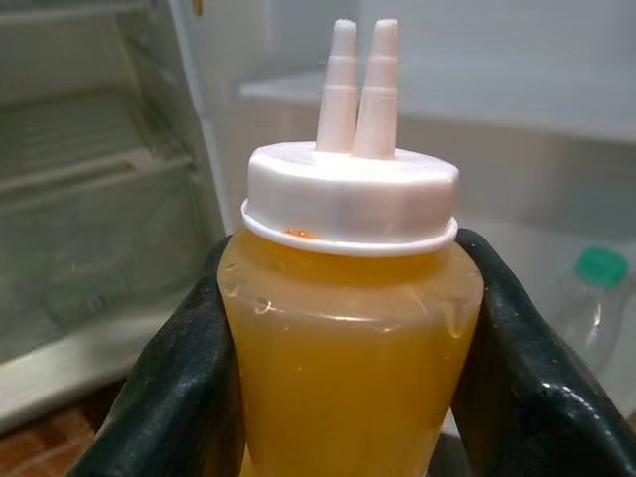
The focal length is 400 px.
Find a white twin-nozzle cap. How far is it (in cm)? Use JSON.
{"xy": [341, 194], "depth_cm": 5.6}
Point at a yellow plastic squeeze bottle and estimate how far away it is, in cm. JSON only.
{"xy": [350, 288], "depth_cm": 5.8}
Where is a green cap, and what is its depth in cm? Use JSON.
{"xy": [601, 267], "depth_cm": 28.7}
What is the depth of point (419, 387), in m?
0.061
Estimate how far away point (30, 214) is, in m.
0.464
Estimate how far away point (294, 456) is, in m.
0.067
